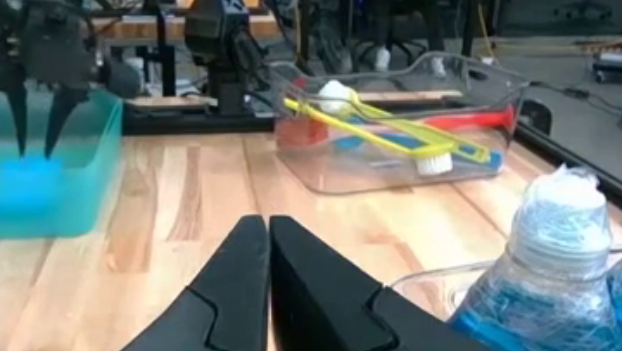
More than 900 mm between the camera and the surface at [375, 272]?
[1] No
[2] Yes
1

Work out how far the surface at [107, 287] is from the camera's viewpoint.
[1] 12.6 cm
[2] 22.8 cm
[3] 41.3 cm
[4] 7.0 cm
3

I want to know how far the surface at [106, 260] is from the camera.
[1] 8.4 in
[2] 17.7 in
2

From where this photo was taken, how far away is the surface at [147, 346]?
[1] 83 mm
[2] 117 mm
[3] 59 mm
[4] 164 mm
3

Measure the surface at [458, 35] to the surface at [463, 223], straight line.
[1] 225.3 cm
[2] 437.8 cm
2

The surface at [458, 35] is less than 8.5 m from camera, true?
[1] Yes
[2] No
1

